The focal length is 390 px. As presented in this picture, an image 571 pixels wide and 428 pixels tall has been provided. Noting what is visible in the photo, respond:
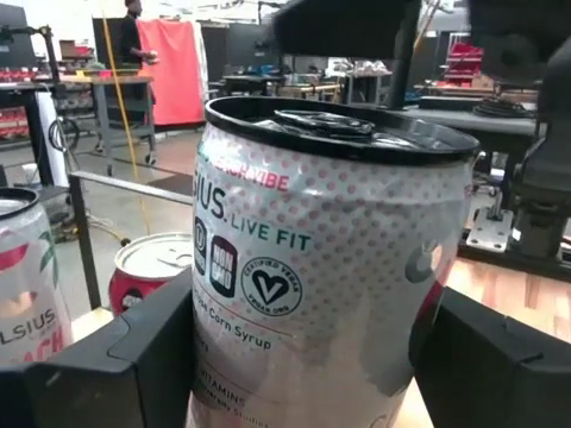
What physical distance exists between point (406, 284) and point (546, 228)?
56.8 cm

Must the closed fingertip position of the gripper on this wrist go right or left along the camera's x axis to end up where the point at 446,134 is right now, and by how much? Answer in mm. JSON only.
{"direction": "right", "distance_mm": 28}

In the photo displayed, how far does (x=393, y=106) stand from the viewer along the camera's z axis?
1.056 m

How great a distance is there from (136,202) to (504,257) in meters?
3.067

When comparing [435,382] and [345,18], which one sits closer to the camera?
[435,382]

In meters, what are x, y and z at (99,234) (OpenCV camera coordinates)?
(-1.302, 0.145, 2.619)

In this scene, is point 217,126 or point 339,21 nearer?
point 217,126

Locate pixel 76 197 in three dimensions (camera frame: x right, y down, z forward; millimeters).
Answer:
(-181, -14, 323)

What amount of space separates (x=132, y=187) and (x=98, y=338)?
231 mm

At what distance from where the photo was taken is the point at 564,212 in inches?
20.24

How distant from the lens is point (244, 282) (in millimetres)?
65

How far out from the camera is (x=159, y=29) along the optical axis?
15.580 ft

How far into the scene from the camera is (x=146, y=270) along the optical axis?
0.620ft

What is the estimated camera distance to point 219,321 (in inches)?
2.82

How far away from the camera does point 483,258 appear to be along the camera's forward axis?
572mm

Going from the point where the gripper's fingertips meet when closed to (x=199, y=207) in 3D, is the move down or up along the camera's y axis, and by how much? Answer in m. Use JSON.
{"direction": "up", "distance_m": 0.021}

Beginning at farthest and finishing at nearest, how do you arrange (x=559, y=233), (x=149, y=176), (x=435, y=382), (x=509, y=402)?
(x=149, y=176), (x=559, y=233), (x=435, y=382), (x=509, y=402)

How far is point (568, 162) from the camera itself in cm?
46.6

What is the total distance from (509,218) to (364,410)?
27.16 inches

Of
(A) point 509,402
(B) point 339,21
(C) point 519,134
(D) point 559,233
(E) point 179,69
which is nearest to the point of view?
(A) point 509,402

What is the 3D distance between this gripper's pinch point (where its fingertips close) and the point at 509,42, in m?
0.129

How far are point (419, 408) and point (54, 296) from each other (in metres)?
0.290

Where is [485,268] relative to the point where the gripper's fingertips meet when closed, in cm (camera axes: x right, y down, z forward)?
(27.7, 5.6, 44.4)

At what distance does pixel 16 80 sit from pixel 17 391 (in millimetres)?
3421

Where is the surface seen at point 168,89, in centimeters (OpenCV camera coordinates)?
(-155.8, -164.7, 503.7)

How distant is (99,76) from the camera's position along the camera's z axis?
3674mm

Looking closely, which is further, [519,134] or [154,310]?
[519,134]
